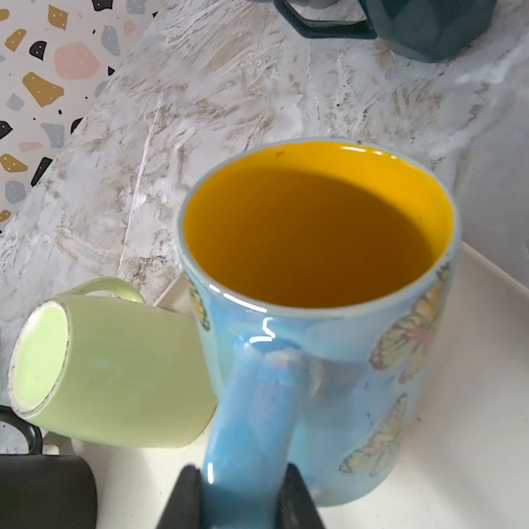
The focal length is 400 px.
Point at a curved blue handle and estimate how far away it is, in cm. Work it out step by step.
Location: (262, 400)
Opposite edges: (205, 459), (284, 474)
Apparent span = sqrt((284 - 205)^2 + (474 - 459)^2) = 80 px
Actual span: about 1.6 cm
Distance = focal length * actual span / apparent span = 400 * 1.6 / 80 = 8.0 cm
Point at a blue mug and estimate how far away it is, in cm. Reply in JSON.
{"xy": [317, 325], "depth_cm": 9.5}
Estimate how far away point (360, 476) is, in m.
0.134
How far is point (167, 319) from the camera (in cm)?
24.8
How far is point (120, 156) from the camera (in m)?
0.471
